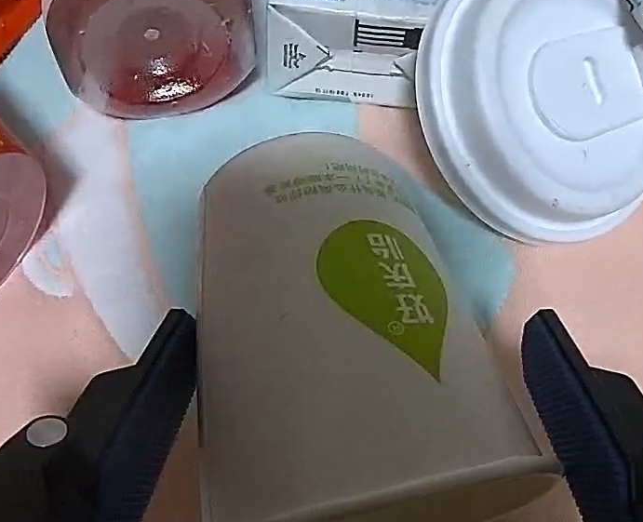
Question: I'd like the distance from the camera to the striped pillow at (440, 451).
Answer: not found

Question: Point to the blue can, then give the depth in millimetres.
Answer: no blue can in view

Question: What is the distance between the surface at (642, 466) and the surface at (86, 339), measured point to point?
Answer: approx. 140 mm

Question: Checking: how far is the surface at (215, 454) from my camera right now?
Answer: approx. 90 mm

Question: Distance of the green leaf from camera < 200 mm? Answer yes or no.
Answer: yes

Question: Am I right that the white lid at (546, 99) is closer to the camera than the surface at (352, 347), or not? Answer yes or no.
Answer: no

